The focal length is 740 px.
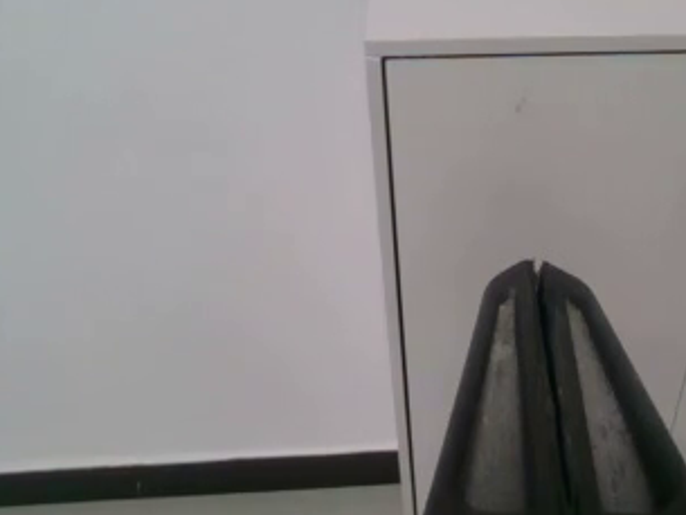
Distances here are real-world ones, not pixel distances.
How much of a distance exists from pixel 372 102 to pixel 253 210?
0.389m

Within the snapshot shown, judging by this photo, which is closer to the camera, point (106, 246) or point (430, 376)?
point (430, 376)

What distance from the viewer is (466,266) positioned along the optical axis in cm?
49.7

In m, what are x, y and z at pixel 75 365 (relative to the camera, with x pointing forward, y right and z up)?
(0.938, -0.312, -0.131)

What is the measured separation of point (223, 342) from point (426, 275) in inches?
18.11

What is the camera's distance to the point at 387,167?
0.452m

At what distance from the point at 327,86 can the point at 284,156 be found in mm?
86

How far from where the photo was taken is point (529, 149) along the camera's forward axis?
0.447 meters

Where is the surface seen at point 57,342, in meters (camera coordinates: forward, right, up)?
(0.918, -0.324, -0.102)

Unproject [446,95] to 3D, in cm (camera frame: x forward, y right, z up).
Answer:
(42.7, 6.1, 9.3)

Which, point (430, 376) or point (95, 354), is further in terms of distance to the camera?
point (95, 354)

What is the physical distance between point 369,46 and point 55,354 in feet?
2.171

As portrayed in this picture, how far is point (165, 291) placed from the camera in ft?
2.841

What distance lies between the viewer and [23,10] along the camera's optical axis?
0.703 meters

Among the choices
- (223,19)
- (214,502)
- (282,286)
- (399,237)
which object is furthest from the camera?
(214,502)

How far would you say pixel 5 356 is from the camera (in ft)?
3.060

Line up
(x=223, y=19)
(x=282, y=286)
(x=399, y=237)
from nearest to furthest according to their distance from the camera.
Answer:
(x=399, y=237)
(x=223, y=19)
(x=282, y=286)

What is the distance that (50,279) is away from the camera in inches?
34.07

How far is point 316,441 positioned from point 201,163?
1.391ft

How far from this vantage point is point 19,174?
0.793m

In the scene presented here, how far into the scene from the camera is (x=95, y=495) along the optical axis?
1.060m

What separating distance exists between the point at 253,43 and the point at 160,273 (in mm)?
283

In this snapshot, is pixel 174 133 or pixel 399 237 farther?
pixel 174 133
